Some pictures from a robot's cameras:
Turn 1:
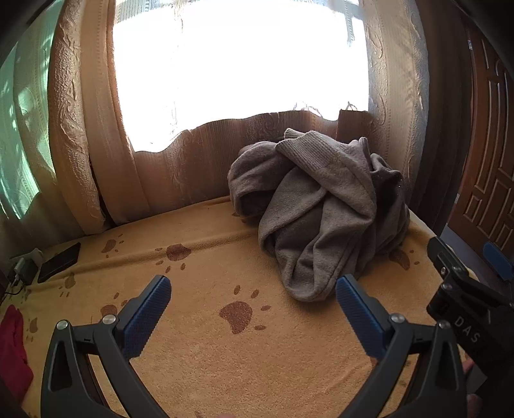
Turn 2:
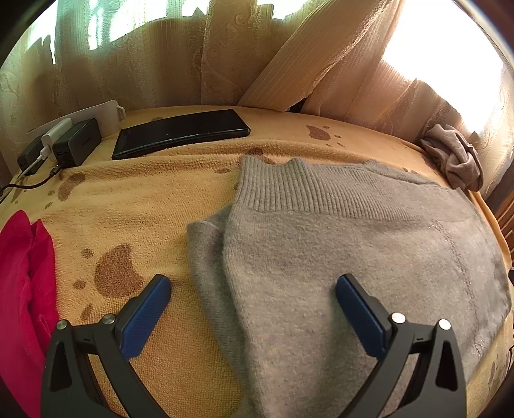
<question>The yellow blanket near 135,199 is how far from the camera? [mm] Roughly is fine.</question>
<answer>roughly 143 mm</answer>
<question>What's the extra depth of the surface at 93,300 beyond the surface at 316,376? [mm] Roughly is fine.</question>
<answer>roughly 24 mm</answer>
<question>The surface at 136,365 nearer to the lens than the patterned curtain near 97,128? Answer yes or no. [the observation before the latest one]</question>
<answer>yes</answer>
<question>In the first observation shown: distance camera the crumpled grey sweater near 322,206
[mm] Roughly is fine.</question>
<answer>roughly 248 mm</answer>
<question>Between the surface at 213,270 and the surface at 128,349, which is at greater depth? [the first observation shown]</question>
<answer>the surface at 213,270</answer>
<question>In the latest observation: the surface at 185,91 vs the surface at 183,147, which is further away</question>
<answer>the surface at 185,91</answer>
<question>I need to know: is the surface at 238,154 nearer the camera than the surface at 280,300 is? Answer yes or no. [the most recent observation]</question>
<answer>no</answer>
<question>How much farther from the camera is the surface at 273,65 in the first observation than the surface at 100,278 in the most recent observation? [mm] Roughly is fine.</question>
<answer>209 mm</answer>
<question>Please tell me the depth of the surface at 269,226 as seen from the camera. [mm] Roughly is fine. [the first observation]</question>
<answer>roughly 252 mm</answer>
